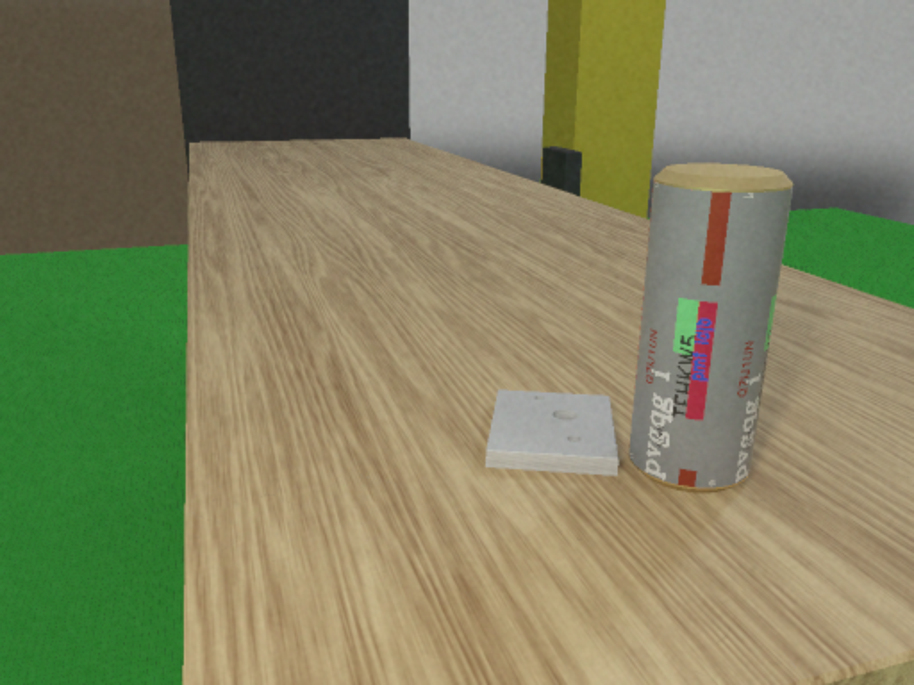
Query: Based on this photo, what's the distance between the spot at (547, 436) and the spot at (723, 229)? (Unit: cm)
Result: 12.7 cm
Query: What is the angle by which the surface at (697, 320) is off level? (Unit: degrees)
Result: 90°
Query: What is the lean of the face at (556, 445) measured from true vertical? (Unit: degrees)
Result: 89°
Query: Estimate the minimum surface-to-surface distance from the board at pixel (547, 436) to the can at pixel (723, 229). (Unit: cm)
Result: 0.6 cm
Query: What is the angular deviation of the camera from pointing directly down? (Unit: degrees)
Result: 70°
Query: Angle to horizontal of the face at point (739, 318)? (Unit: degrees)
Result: 90°
